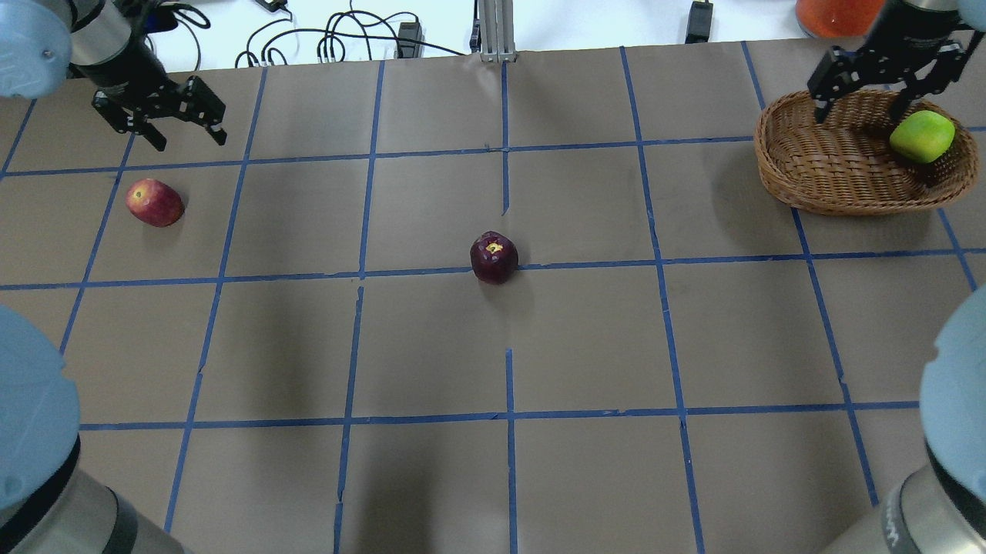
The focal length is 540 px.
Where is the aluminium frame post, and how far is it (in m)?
(496, 17), 0.973 m
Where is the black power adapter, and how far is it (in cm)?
(699, 17), 117.2 cm
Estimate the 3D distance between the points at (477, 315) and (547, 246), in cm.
16.6
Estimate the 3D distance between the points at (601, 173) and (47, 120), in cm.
110.6
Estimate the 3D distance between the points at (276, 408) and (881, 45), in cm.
89.6
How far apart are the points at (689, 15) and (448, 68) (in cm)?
56.8
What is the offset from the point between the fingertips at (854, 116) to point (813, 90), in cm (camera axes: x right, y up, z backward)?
-7.9, 1.9, 4.2
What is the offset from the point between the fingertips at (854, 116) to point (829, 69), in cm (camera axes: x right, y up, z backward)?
-7.8, 3.2, 7.3
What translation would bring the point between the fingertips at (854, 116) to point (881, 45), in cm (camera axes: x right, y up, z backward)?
-4.7, 4.2, 11.4
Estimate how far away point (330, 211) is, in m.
0.950
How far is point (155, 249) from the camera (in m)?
0.938
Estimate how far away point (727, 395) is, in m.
0.777
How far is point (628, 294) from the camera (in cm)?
85.8
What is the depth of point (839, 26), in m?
1.093
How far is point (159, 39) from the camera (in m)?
1.268
